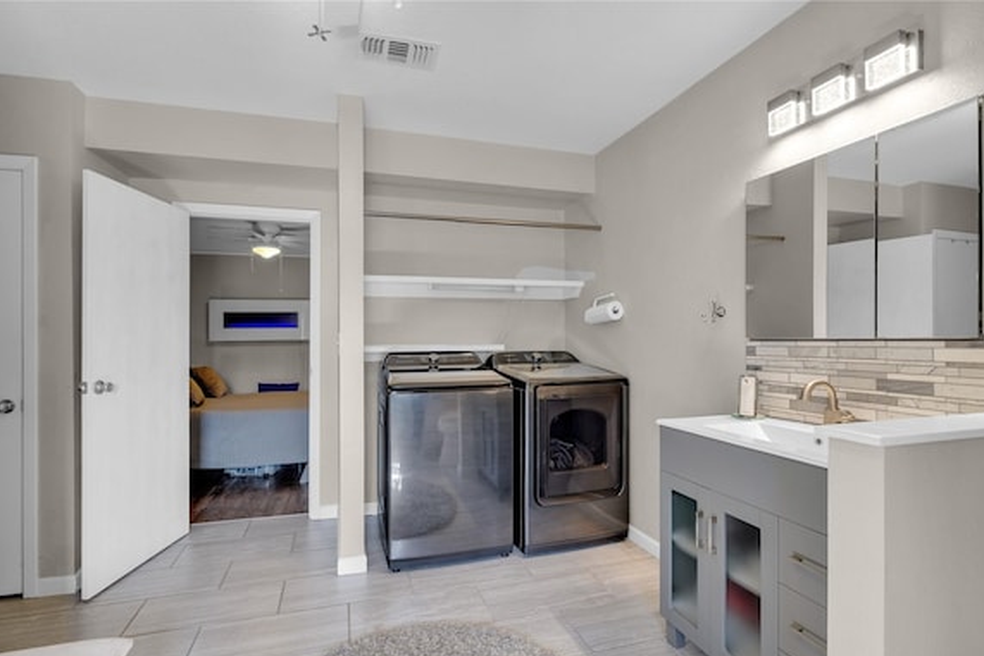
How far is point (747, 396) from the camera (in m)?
2.19
